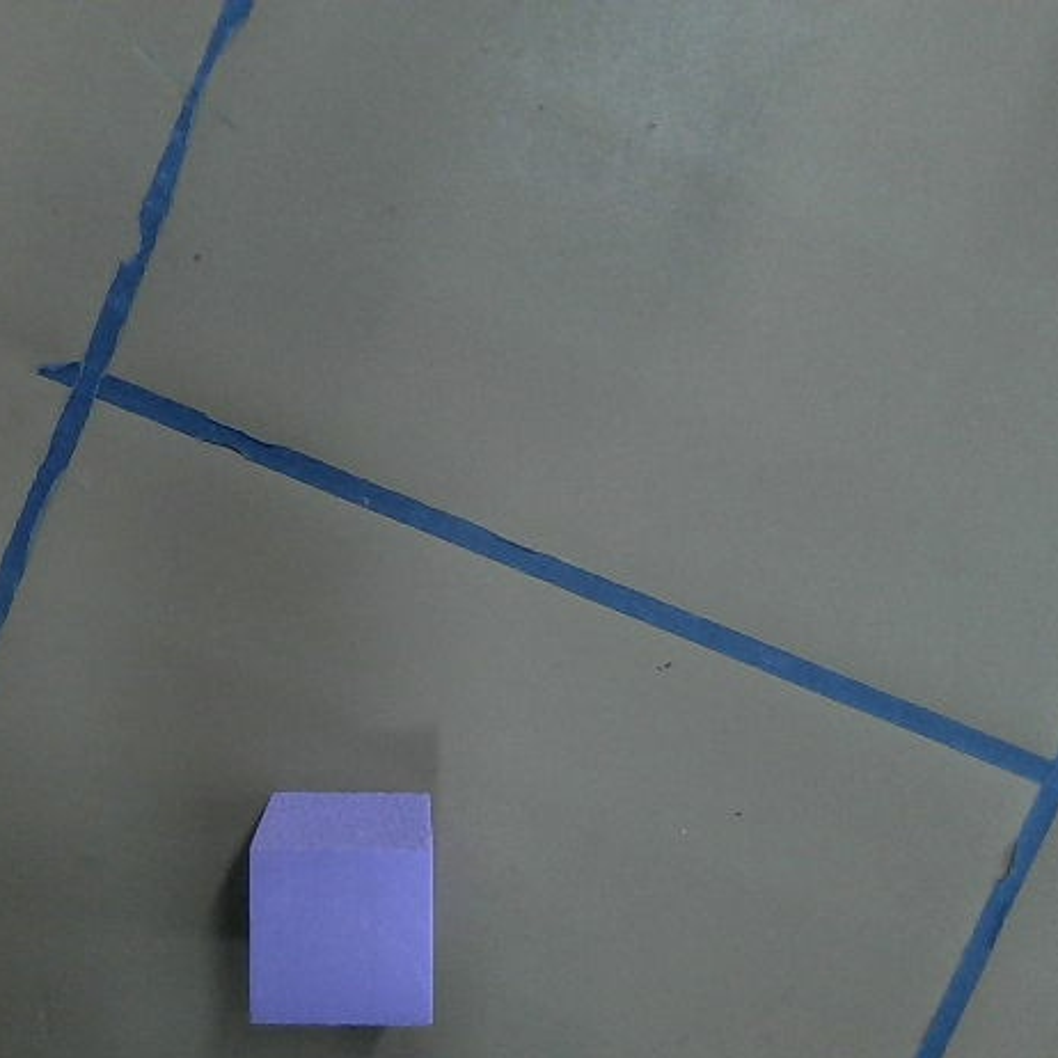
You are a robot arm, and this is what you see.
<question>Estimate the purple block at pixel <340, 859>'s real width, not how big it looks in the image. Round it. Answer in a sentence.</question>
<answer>I'd estimate 6 centimetres.</answer>
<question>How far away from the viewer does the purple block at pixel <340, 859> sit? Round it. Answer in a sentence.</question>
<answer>It's about 34 centimetres away.</answer>
